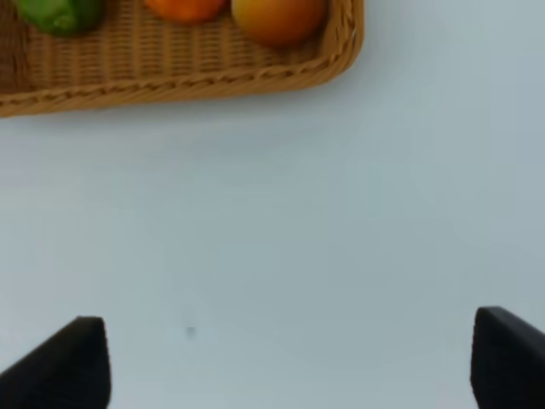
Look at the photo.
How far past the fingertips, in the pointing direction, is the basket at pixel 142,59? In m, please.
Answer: approx. 0.333 m
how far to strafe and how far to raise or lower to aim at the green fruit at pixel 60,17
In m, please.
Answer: 0.159 m to the left; 0.058 m up
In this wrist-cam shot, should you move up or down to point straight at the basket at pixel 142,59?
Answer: up
